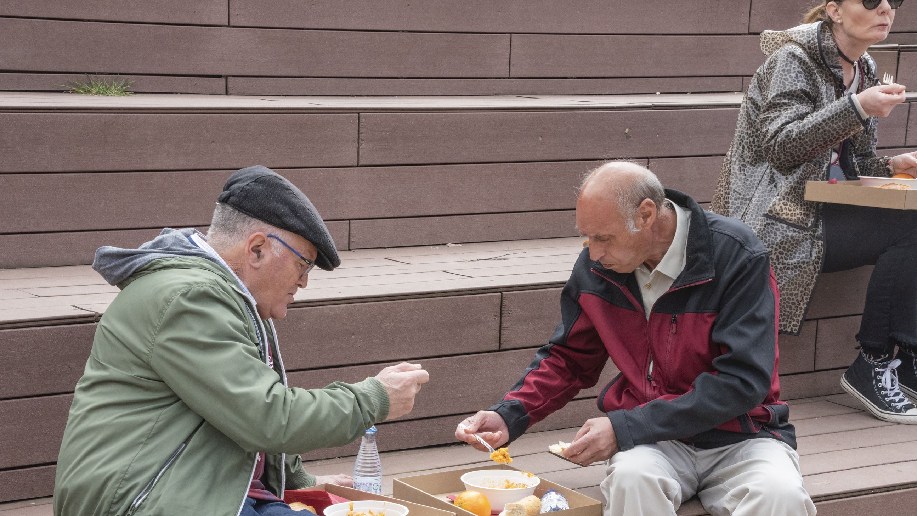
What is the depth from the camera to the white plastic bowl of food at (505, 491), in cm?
280.1
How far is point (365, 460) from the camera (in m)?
2.852
